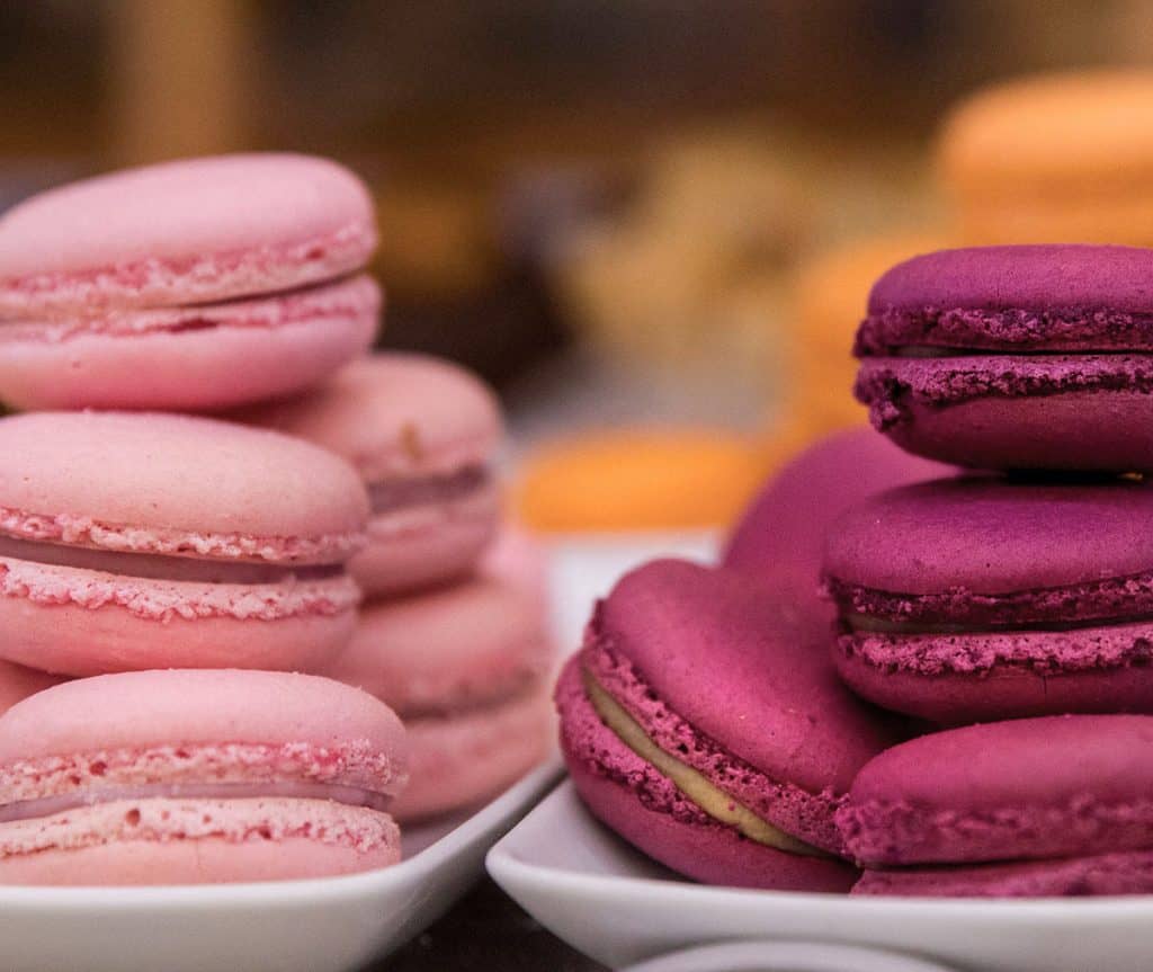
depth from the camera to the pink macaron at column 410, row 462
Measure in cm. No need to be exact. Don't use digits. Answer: Twenty-nine centimetres.
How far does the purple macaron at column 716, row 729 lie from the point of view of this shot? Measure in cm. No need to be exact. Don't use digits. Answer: Twenty-five centimetres.
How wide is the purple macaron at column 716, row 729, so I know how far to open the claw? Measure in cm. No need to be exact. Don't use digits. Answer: Four centimetres.
